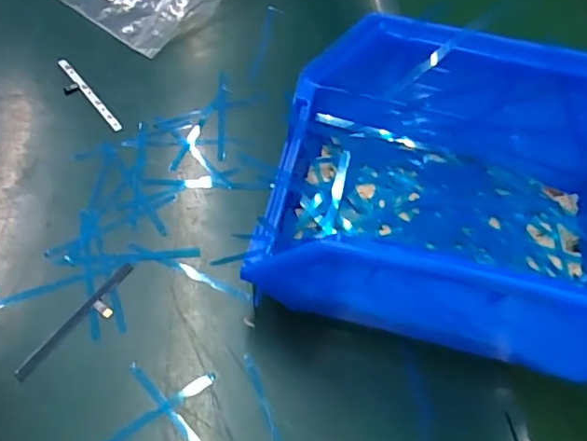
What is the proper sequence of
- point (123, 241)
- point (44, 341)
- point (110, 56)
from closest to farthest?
point (44, 341) < point (123, 241) < point (110, 56)

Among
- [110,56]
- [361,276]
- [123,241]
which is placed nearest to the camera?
[361,276]

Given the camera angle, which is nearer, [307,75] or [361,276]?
[361,276]

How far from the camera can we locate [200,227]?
0.246 metres

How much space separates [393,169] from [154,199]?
0.355ft

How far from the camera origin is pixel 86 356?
0.210 metres

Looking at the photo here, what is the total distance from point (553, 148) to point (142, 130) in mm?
186

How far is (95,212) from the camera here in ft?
0.803

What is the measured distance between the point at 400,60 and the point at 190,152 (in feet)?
0.343

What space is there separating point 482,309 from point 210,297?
103mm

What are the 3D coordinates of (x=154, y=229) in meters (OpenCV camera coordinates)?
(-0.062, 0.004, 0.243)

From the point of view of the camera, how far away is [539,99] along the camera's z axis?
0.231 meters

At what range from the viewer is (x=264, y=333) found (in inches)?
8.81

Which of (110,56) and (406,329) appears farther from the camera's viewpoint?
(110,56)

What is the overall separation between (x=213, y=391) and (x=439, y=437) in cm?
8.3

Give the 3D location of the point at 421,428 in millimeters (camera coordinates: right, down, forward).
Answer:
(45, 75, 211)

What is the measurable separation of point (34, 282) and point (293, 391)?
0.114m

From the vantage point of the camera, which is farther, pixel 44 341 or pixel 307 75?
pixel 307 75

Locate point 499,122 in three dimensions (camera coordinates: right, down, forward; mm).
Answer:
(85, -41, 242)

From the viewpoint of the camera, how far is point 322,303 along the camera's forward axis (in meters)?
0.217

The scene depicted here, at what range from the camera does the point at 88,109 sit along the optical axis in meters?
0.278

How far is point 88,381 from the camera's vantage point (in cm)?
20.6

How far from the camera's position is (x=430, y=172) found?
0.251m
